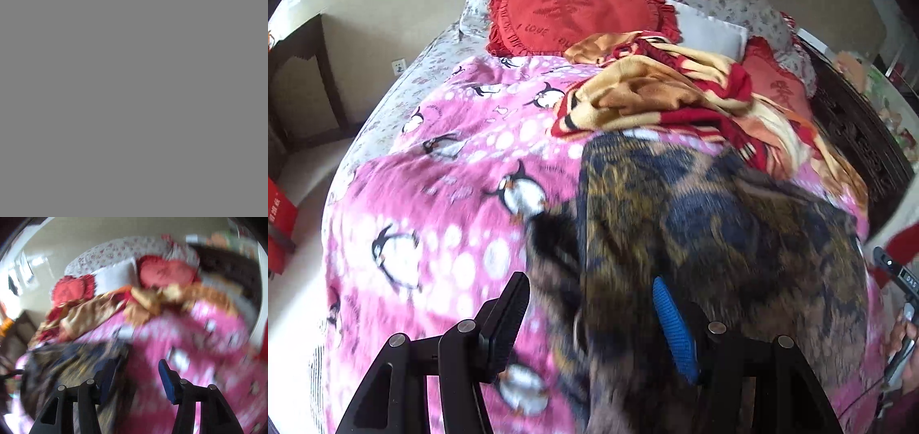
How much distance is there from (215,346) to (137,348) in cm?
21.7

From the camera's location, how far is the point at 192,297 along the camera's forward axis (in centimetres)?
27.8

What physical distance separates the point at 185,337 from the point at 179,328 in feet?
0.083

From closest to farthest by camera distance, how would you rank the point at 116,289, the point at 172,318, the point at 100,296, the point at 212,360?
1. the point at 212,360
2. the point at 172,318
3. the point at 116,289
4. the point at 100,296

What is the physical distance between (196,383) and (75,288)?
28.64 inches

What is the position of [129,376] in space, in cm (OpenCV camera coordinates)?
(-0.9, 7.1, 16.6)

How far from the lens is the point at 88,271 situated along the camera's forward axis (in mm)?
595

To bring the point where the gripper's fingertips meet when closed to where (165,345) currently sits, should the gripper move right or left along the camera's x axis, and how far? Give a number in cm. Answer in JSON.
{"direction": "right", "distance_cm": 5.6}

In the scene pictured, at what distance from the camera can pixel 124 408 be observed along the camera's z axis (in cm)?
12.9

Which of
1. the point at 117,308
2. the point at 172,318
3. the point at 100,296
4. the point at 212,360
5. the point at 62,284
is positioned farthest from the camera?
the point at 62,284

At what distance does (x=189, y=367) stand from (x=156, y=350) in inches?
2.69

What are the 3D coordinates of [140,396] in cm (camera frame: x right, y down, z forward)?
(0.9, 9.7, 14.5)

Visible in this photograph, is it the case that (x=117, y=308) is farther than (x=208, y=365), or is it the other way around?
(x=117, y=308)

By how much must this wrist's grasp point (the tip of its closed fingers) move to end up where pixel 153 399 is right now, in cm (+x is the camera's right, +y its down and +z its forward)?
(2.9, 6.8, 1.5)

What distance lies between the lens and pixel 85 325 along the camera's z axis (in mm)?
262

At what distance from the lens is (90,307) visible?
0.932 feet

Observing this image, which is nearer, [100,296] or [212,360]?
[212,360]

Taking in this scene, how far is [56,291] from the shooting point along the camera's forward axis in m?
0.591

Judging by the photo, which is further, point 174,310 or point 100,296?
point 100,296

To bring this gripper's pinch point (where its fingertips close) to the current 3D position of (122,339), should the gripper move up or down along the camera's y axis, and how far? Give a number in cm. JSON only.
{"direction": "up", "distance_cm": 2.8}

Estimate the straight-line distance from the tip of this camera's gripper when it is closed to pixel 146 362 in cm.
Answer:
5.3

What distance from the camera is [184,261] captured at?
575 mm

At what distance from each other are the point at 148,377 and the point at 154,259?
0.741 meters

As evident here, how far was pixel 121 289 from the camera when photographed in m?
0.325

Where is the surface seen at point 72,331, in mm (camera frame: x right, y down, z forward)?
(-170, -12, 246)

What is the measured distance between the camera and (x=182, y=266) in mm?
509

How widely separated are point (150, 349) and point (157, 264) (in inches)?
25.10
